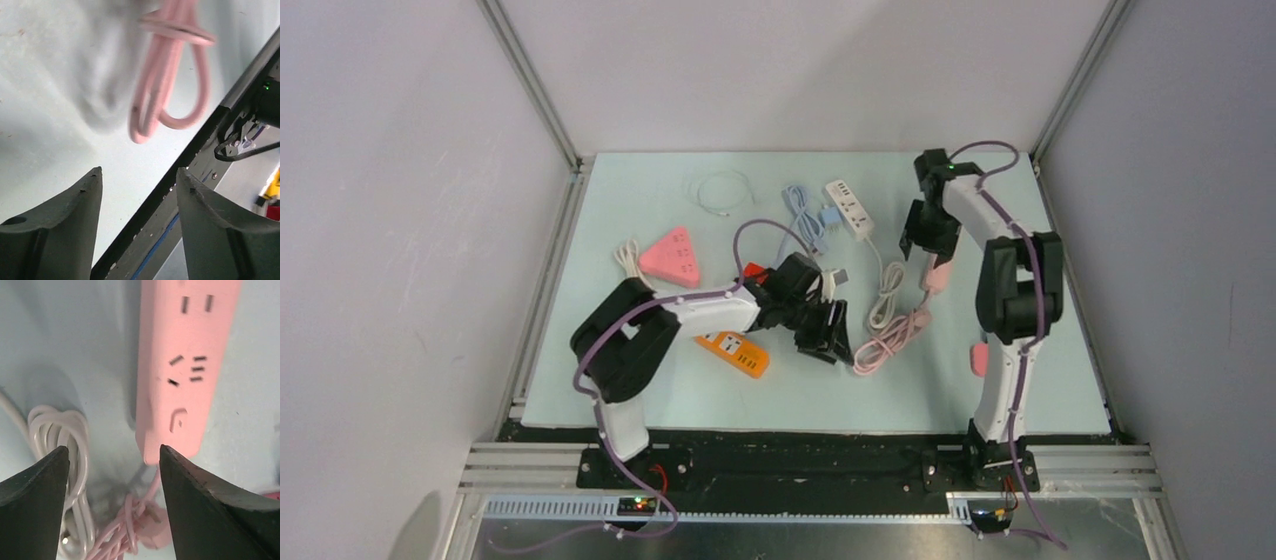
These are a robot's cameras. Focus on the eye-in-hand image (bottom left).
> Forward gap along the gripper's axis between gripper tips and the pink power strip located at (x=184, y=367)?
1.0 inches
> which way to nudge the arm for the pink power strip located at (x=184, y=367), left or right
Right
